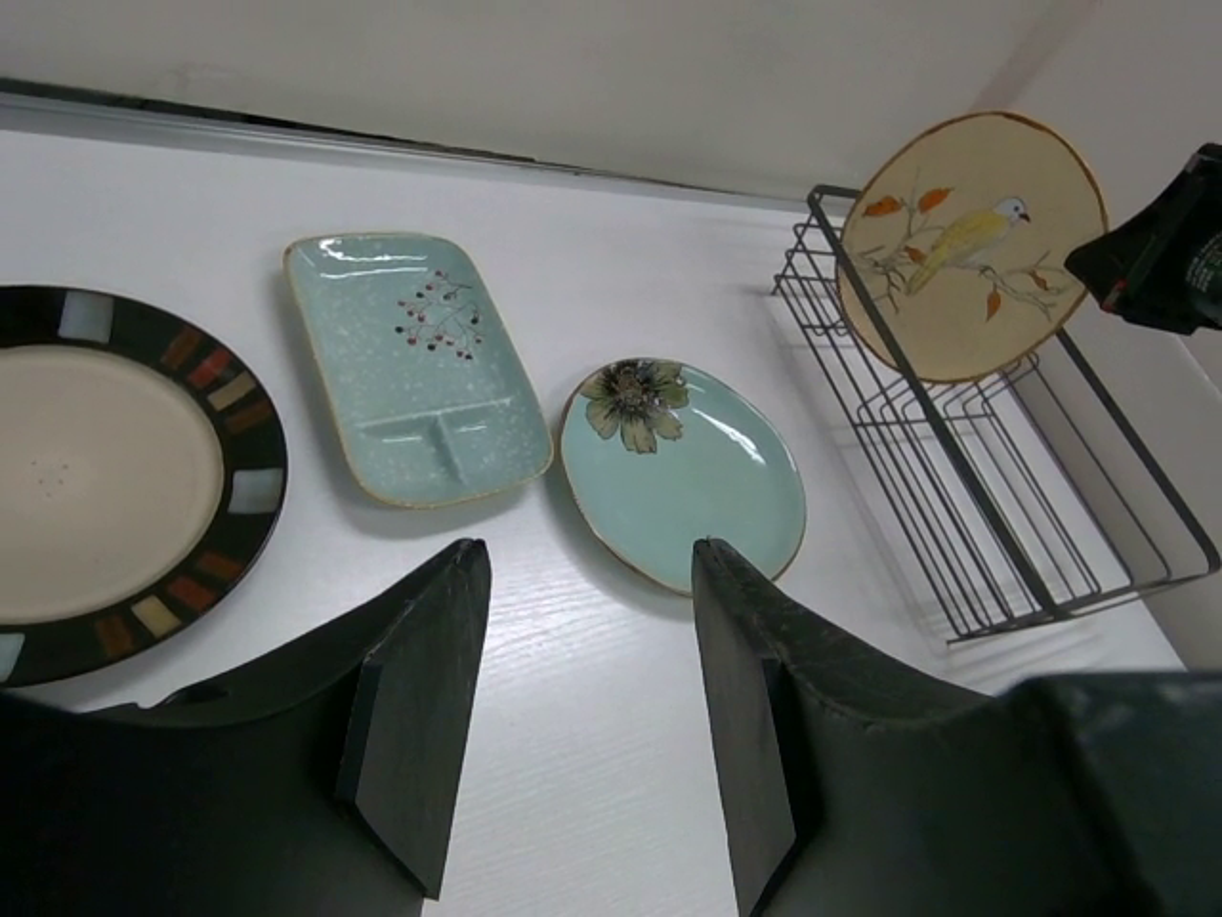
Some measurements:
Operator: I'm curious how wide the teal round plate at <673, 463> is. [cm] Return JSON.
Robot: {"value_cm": 19.2}
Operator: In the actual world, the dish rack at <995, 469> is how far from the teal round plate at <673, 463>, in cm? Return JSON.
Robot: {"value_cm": 38.1}
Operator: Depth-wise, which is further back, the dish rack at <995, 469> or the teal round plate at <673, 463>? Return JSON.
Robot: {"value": "dish rack"}
